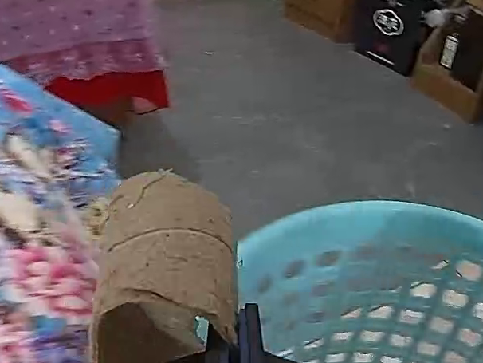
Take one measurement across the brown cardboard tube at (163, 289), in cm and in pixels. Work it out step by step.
Real span ≈ 3.3 cm
Endpoints: (99, 281), (236, 298)
Span in pixels = √((236 - 99)² + (298 - 281)²) = 138 px
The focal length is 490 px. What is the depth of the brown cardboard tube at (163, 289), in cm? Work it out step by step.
Depth = focal length × real span / span in pixels = 490 × 3.3 / 138 = 11.7 cm
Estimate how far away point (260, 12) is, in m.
2.268
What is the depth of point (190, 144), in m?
1.279
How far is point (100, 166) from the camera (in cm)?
39.7
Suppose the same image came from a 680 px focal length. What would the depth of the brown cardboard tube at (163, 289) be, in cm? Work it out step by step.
Depth = focal length × real span / span in pixels = 680 × 3.3 / 138 = 16.3 cm
